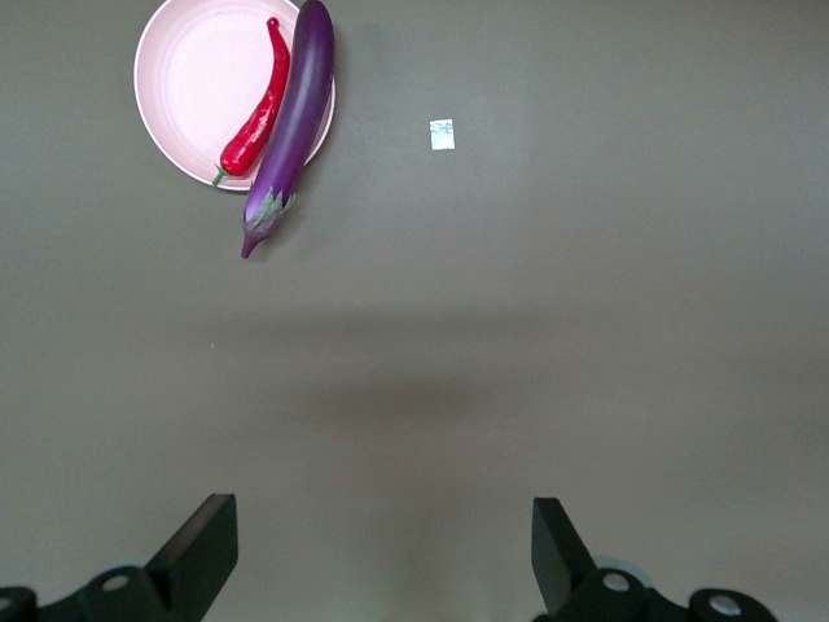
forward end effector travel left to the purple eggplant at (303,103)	32.5 centimetres
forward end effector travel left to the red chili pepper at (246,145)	35.4 centimetres
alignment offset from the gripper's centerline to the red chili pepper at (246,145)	Left: 16.2 centimetres, up: 20.3 centimetres
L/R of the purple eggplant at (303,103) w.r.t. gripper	Left
